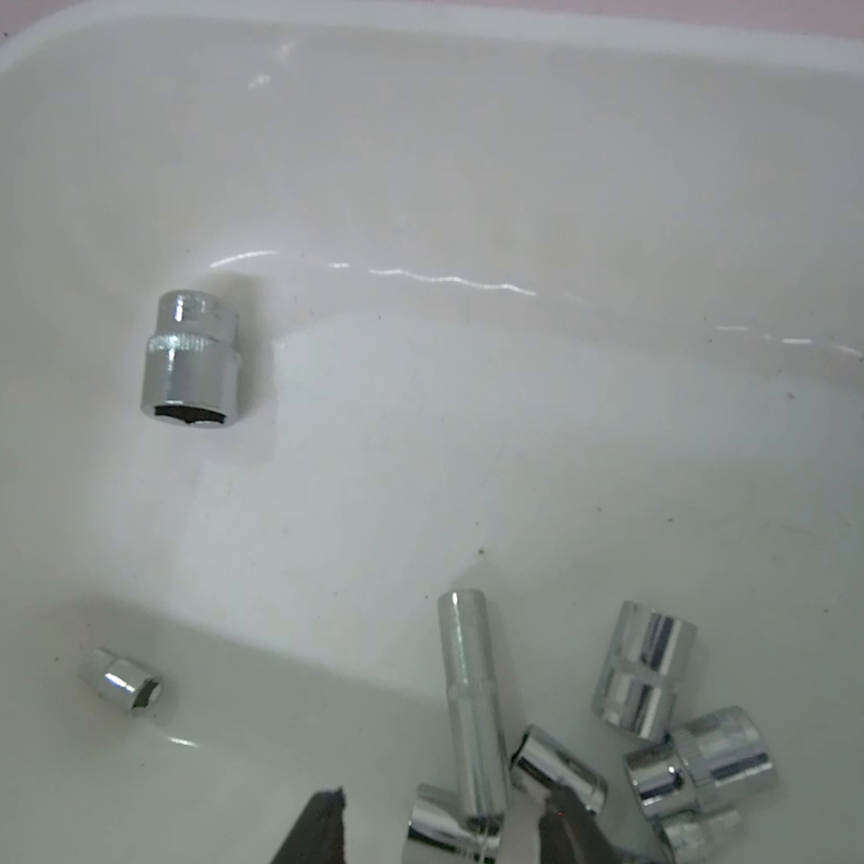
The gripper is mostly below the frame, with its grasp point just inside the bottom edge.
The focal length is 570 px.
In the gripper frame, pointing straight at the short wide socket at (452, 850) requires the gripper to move down.
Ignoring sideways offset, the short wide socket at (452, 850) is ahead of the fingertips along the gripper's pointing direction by 0.030 meters.
